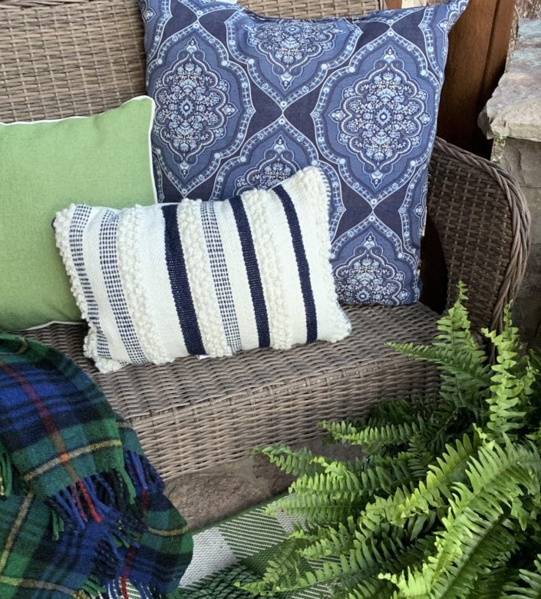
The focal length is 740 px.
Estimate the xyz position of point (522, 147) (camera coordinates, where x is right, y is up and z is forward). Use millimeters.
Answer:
(554, 334, 1628)

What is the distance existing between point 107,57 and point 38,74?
0.14m

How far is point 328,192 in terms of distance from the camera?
136 centimetres

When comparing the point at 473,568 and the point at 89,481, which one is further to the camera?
the point at 89,481

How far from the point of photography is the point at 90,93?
153 cm

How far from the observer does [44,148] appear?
1350 mm

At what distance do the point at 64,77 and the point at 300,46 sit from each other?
1.64 feet

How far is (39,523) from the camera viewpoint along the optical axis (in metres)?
1.14

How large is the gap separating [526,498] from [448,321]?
288 mm

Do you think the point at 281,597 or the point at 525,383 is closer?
the point at 525,383

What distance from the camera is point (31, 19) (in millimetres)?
1482

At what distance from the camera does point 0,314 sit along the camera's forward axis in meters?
1.38

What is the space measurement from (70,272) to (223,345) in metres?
0.29

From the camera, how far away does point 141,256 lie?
3.99ft

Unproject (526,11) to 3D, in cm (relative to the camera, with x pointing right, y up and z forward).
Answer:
(110, 124, 318)

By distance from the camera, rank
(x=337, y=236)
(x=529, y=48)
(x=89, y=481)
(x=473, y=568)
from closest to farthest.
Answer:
(x=473, y=568), (x=89, y=481), (x=337, y=236), (x=529, y=48)

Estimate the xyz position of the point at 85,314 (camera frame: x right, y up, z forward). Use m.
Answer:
(-0.32, -0.03, 1.28)

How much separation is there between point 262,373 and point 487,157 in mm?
886

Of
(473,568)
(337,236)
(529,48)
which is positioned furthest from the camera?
(529,48)

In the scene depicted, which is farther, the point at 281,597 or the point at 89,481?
the point at 281,597

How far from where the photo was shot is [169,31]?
1.41 metres

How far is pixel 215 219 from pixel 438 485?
1.85 ft

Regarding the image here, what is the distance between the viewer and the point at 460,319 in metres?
1.19
